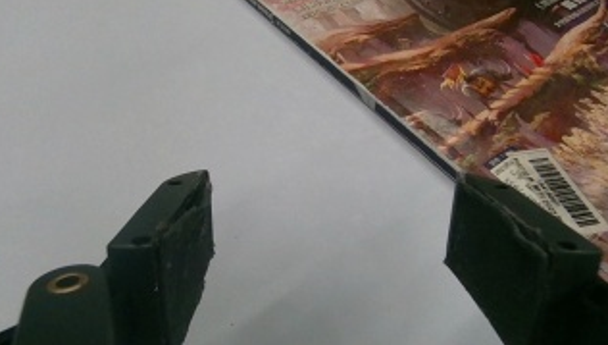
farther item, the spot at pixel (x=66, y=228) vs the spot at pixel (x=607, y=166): the spot at pixel (x=607, y=166)
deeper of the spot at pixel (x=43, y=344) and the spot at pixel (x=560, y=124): the spot at pixel (x=560, y=124)
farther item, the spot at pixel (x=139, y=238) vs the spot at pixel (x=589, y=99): the spot at pixel (x=589, y=99)
